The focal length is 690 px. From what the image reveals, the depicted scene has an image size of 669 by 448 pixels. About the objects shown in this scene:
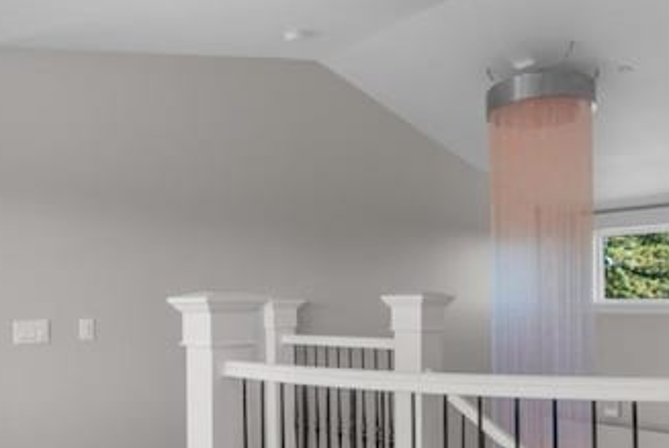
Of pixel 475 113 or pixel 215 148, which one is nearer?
pixel 215 148

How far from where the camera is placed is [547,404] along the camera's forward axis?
377 cm

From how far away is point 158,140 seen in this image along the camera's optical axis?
378 cm

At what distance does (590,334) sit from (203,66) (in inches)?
104

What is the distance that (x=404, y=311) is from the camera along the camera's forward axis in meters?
3.31

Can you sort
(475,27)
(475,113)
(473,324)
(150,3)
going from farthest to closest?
(473,324), (475,113), (475,27), (150,3)

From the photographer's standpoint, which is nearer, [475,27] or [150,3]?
[150,3]

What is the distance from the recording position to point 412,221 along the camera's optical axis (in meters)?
5.22

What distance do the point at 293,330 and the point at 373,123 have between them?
5.52 ft

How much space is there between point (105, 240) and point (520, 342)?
2.37 metres

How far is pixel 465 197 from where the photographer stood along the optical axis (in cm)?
570

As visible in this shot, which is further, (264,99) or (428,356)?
(264,99)

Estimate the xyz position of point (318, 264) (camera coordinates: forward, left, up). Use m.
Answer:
(4.50, 0.11, -0.27)

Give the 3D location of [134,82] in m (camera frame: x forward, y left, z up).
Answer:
(3.70, 1.07, 0.75)

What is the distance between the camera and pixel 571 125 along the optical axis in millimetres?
3835

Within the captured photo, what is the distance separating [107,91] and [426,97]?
2.20 meters

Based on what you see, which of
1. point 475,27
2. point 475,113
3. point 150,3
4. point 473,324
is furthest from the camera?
point 473,324

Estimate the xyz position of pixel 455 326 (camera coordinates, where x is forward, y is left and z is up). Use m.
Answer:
(5.73, -1.01, -0.86)

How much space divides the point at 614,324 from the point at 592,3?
4587 millimetres

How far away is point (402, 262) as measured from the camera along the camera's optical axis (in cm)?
509

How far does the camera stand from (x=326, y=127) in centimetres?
462

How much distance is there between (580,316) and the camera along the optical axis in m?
3.84

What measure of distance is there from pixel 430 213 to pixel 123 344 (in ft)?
8.81
